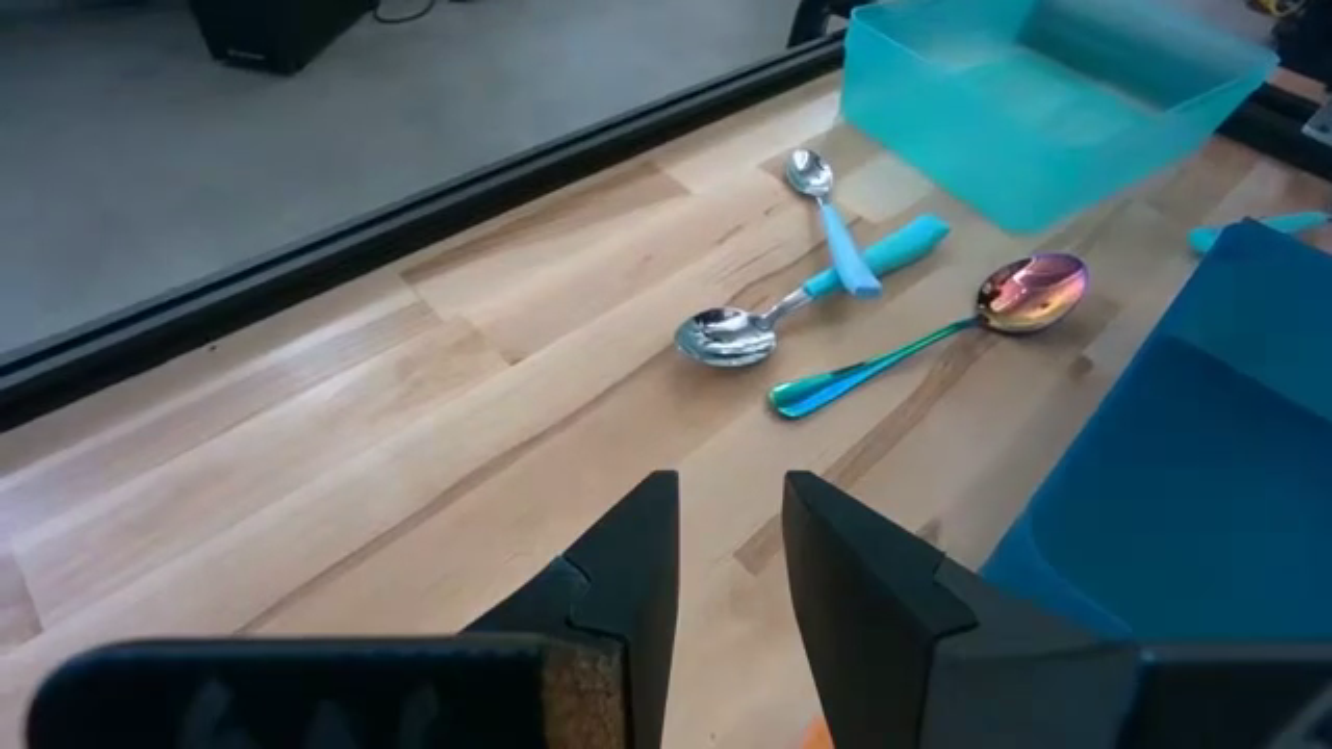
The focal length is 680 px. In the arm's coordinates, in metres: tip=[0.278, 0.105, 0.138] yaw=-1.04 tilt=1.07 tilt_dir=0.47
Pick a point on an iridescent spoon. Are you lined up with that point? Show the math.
Iridescent spoon: at (1031, 296)
Going straight down, the gripper lands at: (654, 735)
Error right in the image ≈ 0.189 m
Error up in the image ≈ 0.205 m
Image right, in the arm's axes = (cos(yaw), sin(yaw)) = (cos(-1.04), sin(-1.04)) = (0.506, -0.862)
Image up, in the arm's axes = (-sin(yaw), cos(yaw)) = (0.862, 0.506)
Move = error right × image right + error up × image up = 0.189 × (0.506, -0.862) + 0.205 × (0.862, 0.506) = (0.272, -0.059) m
Goal = tip + move = (0.278, 0.105) + (0.272, -0.059) = (0.550, 0.046) m
Length of the move = √(0.272² + (-0.059)²) = 0.278 m
Lined up (within 0.02 m)? 0.278 ≥ 0.02, so no
